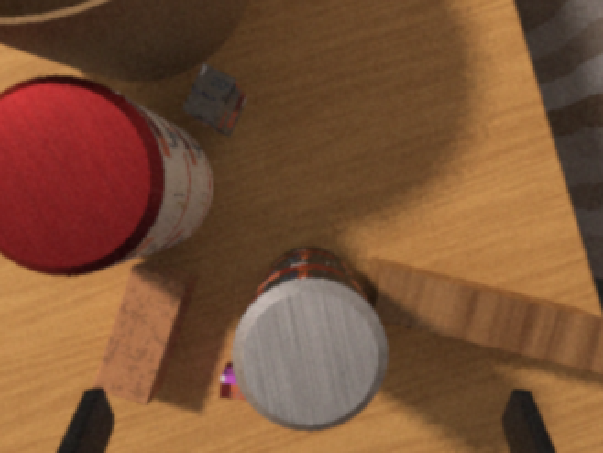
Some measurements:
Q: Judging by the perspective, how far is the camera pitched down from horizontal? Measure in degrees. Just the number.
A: 87
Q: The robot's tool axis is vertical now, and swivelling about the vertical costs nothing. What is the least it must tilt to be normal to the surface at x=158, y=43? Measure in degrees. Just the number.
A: 85
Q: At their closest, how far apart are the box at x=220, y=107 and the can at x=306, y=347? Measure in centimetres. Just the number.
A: 7.2
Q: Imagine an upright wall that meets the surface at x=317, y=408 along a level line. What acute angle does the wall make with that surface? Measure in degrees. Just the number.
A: 90
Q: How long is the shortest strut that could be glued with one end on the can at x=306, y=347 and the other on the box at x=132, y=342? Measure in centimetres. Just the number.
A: 3.7
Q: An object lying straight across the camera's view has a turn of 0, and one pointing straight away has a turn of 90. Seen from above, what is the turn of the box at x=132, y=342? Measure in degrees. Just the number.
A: 71
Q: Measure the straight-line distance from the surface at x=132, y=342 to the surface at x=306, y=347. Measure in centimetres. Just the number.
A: 14.0
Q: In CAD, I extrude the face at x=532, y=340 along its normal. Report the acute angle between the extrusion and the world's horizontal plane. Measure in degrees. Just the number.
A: 90
